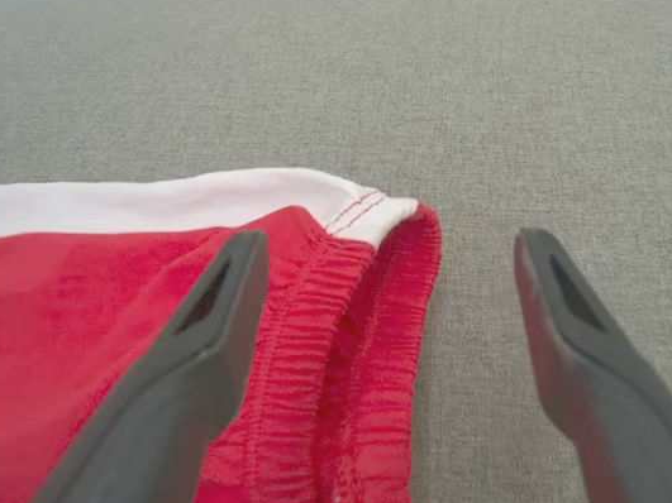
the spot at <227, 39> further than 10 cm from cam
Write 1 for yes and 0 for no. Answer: 1
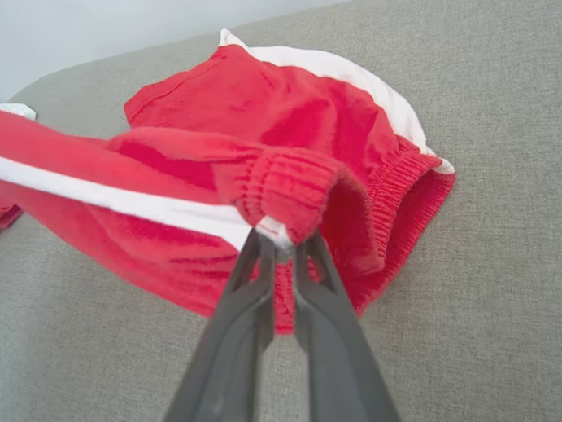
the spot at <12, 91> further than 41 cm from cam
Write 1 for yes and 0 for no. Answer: 1
